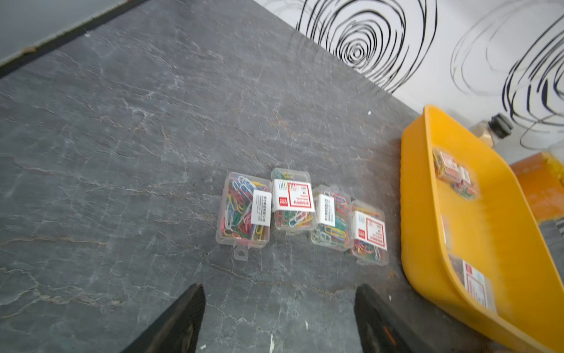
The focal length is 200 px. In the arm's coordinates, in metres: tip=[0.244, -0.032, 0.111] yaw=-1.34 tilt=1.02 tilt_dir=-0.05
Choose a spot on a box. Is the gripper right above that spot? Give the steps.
Box: pixel (293, 202)
Where the gripper would land: (231, 290)
Offset right in the image ≈ 0.054 m
Offset up in the image ≈ 0.083 m
Image right, in the arm's axes = (cos(yaw), sin(yaw)) = (cos(-1.34), sin(-1.34)) = (0.229, -0.973)
Image up, in the arm's axes = (-sin(yaw), cos(yaw)) = (0.973, 0.229)
Move = offset right × image right + offset up × image up = 0.054 × (0.229, -0.973) + 0.083 × (0.973, 0.229) = (0.093, -0.034) m
New position = tip + move = (0.244, -0.032) + (0.093, -0.034) = (0.337, -0.066) m
Distance to move = √(0.093² + (-0.034)²) = 0.099 m
Lined up (within 0.02 m)? 0.099 ≥ 0.02, so no
